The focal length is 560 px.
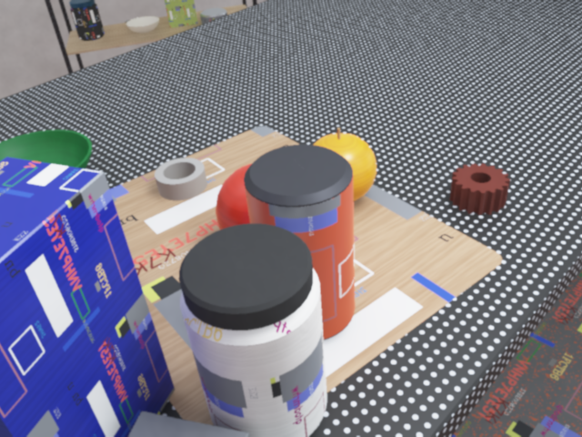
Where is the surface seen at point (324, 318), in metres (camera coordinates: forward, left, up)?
(0.366, -0.022, -0.065)

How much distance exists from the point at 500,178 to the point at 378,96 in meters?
0.247

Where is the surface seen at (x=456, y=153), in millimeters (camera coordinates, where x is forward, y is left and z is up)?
(567, -167, 66)

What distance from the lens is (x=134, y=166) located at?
23.52 inches

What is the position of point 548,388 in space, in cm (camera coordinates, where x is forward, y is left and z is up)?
(135.4, -62.4, -41.1)

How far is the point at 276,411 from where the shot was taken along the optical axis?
0.292 metres

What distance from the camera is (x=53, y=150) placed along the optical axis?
61.0cm

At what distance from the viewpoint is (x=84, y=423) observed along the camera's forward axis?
27.6 cm

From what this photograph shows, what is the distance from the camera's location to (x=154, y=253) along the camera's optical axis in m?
0.474

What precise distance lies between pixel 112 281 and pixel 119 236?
0.076 feet

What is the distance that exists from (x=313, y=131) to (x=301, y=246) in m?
0.364

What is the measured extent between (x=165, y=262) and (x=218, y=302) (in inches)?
8.70

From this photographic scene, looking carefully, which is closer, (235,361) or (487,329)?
(235,361)

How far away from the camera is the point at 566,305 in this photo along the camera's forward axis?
1561 mm

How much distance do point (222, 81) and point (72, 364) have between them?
1.855 ft

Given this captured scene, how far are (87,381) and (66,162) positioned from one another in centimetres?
38.4

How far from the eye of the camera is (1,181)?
260mm

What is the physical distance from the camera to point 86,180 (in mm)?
255

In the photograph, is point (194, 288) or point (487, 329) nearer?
point (194, 288)

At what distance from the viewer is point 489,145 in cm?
57.4
